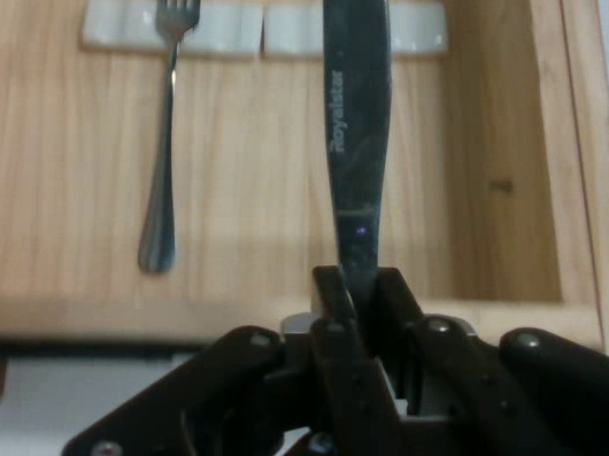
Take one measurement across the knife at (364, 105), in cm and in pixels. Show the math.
Actual size ≈ 1.5 cm
Opposite edges: (325, 107), (389, 105)
Size in the image = √((389 - 325)² + (107 - 105)²) = 64 px
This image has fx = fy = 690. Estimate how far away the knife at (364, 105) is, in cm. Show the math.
Distance = focal length × actual size / size in the image = 690 × 1.5 / 64 = 16.2 cm
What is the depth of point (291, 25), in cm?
44.2
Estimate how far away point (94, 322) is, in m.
0.325
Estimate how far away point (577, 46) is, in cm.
34.0
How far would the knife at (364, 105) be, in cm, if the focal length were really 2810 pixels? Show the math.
Distance = focal length × actual size / size in the image = 2810 × 1.5 / 64 = 65.9 cm
